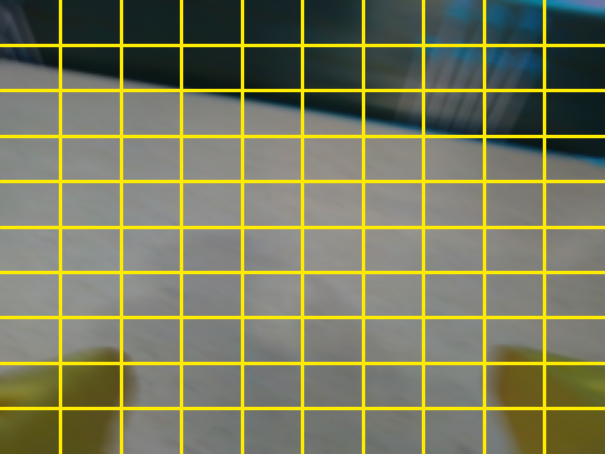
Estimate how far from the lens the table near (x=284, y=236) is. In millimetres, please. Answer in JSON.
{"value_mm": 300}
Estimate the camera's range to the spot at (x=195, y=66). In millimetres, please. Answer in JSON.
{"value_mm": 463}
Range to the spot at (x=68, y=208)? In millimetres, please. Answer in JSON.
{"value_mm": 299}
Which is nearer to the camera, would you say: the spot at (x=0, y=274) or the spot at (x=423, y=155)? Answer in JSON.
{"value": "spot at (x=0, y=274)"}
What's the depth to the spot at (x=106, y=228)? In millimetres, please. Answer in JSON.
{"value_mm": 289}
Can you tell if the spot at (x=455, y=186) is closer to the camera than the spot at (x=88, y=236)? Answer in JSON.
{"value": false}
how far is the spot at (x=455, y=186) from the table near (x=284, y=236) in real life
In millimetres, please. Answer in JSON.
{"value_mm": 190}
